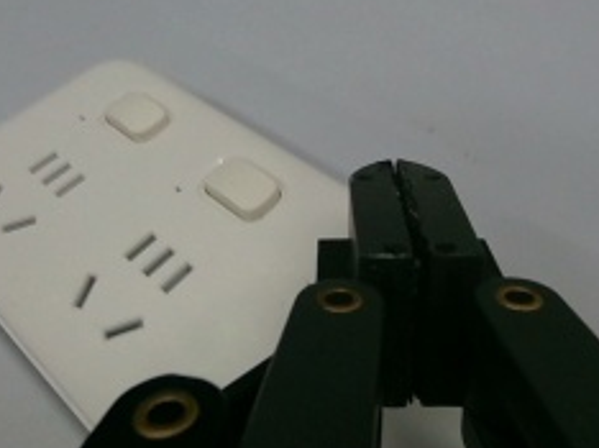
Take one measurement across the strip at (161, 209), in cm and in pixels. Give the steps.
Real size ≈ 6.8 cm
Endpoints: (11, 334), (253, 133)
Size in the image = √((253 − 11)² + (334 − 133)²) = 315 px
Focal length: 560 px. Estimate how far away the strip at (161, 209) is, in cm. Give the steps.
Depth = focal length × real size ÷ size in the image = 560 × 6.8 ÷ 315 = 12.1 cm
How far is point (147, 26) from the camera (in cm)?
22.9
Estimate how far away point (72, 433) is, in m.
0.124
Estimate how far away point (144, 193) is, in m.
0.131
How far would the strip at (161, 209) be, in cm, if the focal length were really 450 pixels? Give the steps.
Depth = focal length × real size ÷ size in the image = 450 × 6.8 ÷ 315 = 9.7 cm
